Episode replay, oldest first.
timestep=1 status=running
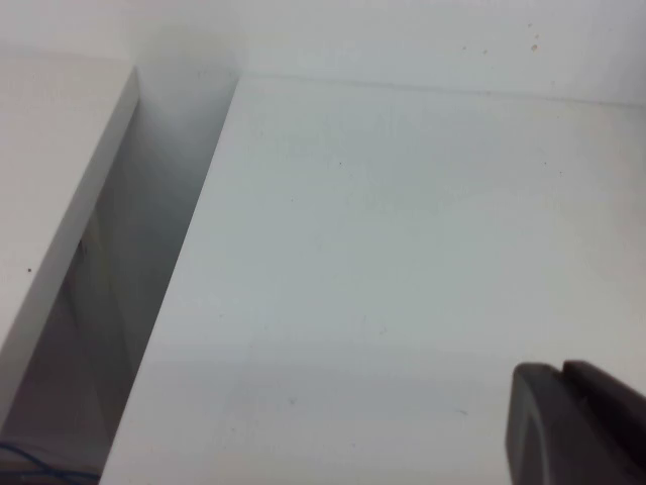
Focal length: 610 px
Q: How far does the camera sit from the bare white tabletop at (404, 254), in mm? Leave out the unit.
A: 377
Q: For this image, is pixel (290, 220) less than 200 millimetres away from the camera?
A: No.
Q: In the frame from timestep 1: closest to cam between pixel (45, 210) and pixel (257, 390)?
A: pixel (257, 390)
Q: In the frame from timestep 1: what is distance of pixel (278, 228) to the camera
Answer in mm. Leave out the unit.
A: 384
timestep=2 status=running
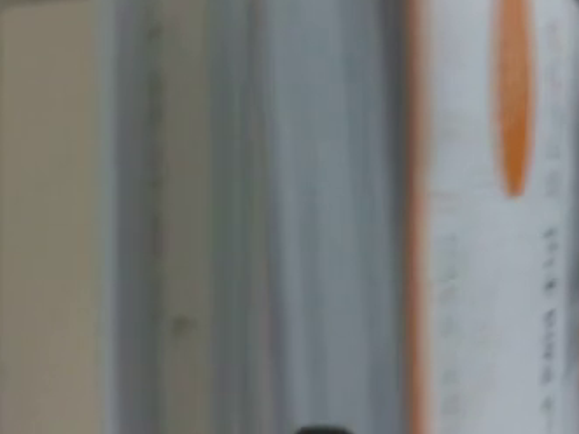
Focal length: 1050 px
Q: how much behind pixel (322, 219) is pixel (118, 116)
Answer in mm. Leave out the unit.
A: 61
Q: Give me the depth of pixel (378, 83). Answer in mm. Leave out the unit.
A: 156
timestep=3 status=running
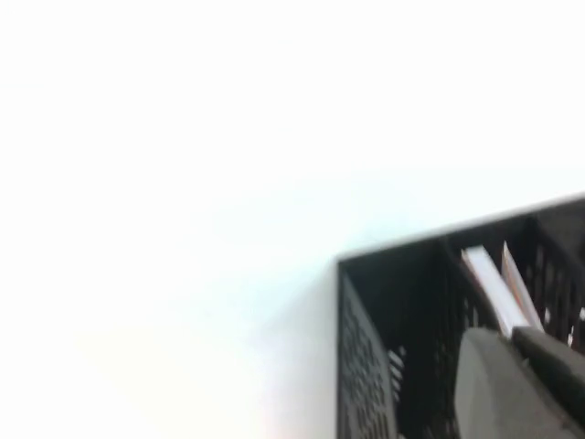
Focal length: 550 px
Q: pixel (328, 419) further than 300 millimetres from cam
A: Yes.
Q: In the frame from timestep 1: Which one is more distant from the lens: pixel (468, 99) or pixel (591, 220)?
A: pixel (468, 99)
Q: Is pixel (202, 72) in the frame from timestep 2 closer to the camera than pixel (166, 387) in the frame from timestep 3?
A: Yes.
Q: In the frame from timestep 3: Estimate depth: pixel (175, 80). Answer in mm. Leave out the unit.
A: 344
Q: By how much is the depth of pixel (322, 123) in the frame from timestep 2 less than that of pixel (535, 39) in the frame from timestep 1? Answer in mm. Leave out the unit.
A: 372
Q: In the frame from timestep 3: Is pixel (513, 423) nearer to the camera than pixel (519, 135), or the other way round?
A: pixel (513, 423)
